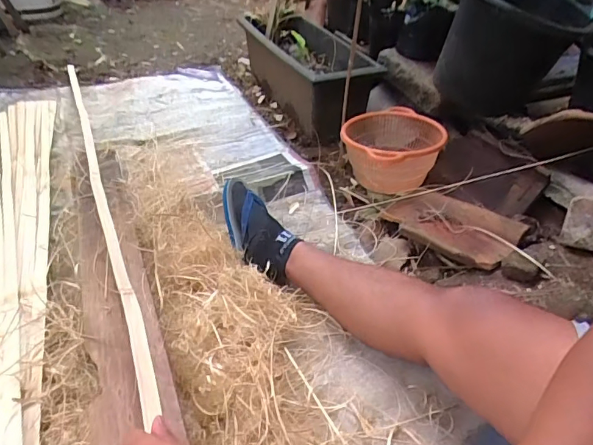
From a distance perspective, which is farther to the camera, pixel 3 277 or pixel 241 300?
pixel 3 277

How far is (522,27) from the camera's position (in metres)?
1.201

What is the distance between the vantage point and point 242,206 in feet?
3.202

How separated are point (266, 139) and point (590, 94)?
784 millimetres

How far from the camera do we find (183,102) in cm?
149.2

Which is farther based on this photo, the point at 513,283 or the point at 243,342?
the point at 513,283

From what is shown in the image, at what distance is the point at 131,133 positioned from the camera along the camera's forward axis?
4.458 ft

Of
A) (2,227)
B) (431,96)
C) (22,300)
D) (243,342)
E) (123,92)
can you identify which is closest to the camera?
(243,342)

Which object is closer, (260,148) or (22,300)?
(22,300)

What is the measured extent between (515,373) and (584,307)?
371 mm

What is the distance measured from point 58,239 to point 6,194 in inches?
9.71

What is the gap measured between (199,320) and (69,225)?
17.94 inches

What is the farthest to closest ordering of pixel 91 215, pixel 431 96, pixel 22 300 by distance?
1. pixel 431 96
2. pixel 91 215
3. pixel 22 300

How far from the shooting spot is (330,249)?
999 millimetres

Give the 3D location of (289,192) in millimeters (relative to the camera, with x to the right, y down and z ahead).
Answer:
(-19, -74, 1137)

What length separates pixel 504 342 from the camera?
52.2 cm

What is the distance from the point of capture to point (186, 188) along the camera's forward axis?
3.846ft

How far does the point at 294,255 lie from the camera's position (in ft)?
2.813

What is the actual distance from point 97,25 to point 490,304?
6.164 ft

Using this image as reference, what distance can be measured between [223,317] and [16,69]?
4.196 ft

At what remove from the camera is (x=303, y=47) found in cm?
146.4

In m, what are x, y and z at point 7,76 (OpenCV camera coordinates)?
(-0.928, -0.467, 1.467)

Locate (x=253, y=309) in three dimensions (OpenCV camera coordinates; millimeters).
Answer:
(-71, 142, 762)
